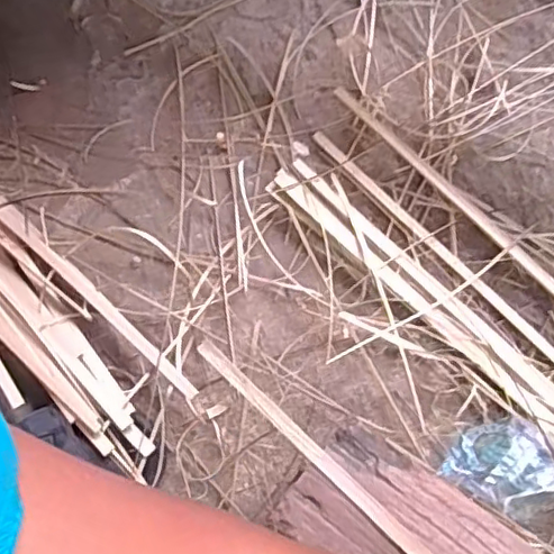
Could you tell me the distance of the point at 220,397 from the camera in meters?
0.60

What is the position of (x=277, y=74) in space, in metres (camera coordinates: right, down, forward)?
(0.000, -0.204, 0.706)

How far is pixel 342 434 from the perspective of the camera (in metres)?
0.50

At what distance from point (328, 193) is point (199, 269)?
0.468 feet

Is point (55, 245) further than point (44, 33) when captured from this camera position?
No

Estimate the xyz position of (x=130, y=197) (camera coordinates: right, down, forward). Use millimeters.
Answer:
(-144, -76, 673)

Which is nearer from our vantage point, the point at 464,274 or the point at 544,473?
the point at 544,473

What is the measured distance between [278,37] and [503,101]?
0.24 metres

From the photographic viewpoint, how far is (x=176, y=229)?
65.7cm

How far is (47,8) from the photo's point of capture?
2.490ft

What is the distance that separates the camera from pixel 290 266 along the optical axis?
0.65 meters

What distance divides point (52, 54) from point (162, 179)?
19.1cm

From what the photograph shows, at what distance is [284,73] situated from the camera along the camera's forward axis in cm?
70.6

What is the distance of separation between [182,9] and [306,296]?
1.179 ft

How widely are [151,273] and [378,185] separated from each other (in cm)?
23.7

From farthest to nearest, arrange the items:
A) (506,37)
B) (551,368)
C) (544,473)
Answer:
(506,37)
(551,368)
(544,473)

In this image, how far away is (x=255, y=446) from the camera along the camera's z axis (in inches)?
22.92

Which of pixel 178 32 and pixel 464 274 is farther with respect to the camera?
pixel 178 32

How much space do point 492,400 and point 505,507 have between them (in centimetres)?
9.2

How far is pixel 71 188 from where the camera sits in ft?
2.21

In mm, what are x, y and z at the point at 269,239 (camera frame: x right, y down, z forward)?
(-7, -34, 656)

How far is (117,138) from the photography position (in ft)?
2.27

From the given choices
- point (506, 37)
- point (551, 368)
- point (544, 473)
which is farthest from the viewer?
point (506, 37)
